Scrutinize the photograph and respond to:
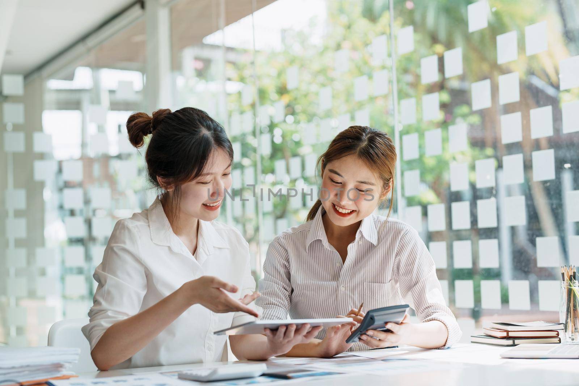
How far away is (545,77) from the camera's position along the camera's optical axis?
7.00 ft

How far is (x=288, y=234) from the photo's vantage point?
80.3 inches

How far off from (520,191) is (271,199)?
1.82 meters

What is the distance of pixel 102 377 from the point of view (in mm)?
1362

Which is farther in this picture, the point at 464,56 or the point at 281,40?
the point at 281,40

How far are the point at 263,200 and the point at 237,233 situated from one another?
1.85 meters

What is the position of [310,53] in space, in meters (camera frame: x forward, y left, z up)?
(3.44, -0.13, 0.84)

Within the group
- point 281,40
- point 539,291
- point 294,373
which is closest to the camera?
point 294,373

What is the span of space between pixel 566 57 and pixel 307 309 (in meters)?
1.30

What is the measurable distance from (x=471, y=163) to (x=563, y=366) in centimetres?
114

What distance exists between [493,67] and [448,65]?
0.81ft

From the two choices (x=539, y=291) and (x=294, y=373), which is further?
(x=539, y=291)

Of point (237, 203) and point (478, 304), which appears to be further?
point (237, 203)

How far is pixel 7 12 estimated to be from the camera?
3.39 m

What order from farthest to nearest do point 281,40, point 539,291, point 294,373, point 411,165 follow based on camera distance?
point 281,40, point 411,165, point 539,291, point 294,373

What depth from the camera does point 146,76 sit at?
448 cm

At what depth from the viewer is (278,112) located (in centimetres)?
366

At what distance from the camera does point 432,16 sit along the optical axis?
263 centimetres

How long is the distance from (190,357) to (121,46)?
11.0 feet

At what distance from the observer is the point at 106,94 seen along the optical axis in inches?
169

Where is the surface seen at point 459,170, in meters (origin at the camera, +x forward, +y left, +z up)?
(2.46, -0.73, 0.10)

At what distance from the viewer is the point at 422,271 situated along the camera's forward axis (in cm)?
187

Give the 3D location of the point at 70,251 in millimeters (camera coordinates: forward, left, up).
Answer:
(4016, 1540, -412)
